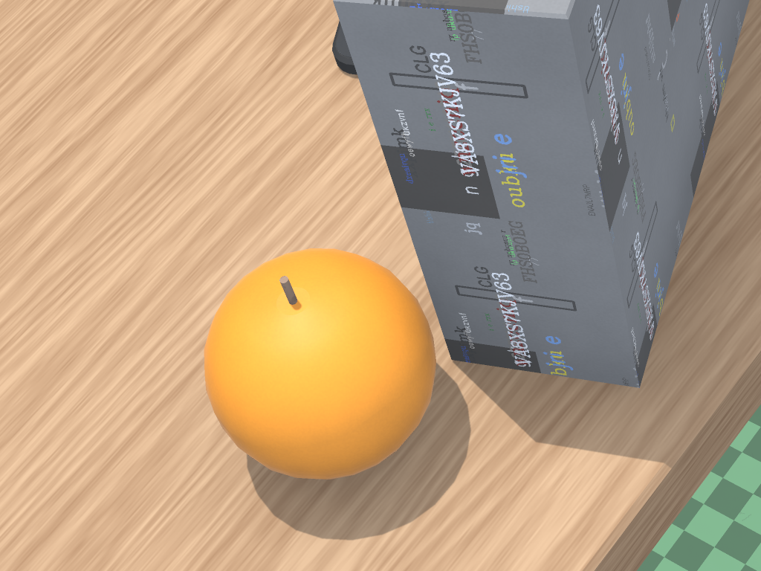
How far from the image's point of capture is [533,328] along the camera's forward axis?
1.773 feet

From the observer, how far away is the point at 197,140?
65.2 cm

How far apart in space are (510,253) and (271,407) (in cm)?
7.9

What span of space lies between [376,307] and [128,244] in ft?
0.46

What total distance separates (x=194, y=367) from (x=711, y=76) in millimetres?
190

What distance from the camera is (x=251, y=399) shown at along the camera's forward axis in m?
0.51

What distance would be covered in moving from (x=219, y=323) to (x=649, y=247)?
0.417ft

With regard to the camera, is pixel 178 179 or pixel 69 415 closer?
pixel 69 415

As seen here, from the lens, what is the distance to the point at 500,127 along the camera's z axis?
46.9 centimetres

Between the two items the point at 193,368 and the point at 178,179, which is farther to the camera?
the point at 178,179

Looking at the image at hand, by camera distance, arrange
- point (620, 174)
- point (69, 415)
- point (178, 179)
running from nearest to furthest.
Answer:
1. point (620, 174)
2. point (69, 415)
3. point (178, 179)

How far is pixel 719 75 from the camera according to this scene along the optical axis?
0.60 meters

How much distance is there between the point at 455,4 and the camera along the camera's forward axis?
0.44 m

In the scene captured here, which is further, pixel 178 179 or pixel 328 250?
pixel 178 179

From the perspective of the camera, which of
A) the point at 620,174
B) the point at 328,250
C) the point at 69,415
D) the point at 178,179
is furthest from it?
the point at 178,179

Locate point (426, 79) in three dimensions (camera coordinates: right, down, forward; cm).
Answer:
(1.2, -5.2, 46.2)

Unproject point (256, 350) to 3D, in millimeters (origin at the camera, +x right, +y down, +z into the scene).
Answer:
(-35, 18, 514)

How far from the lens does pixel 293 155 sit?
2.092 ft

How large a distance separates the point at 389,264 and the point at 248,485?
0.09 m

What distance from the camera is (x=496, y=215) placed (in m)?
0.50

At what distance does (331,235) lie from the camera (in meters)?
0.61

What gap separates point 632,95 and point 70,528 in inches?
8.54

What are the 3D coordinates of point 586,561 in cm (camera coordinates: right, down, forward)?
(5.8, 7.8, 51.9)
